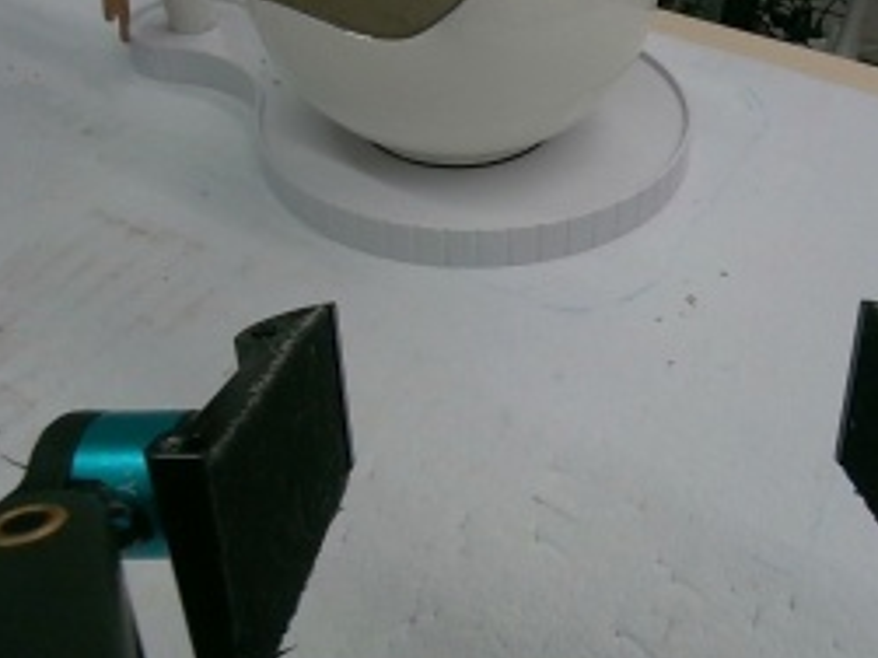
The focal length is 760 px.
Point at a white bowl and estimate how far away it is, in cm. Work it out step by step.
Pixel: (459, 92)
Opposite edges: (288, 78), (627, 64)
Size in the image = √((627 − 288)² + (78 − 64)²) = 339 px
True size ≈ 10.6 cm
Depth = focal length × true size ÷ size in the image = 760 × 10.6 ÷ 339 = 23.8 cm
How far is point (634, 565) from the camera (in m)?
0.18
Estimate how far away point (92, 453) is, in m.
0.08
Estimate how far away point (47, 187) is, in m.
0.27
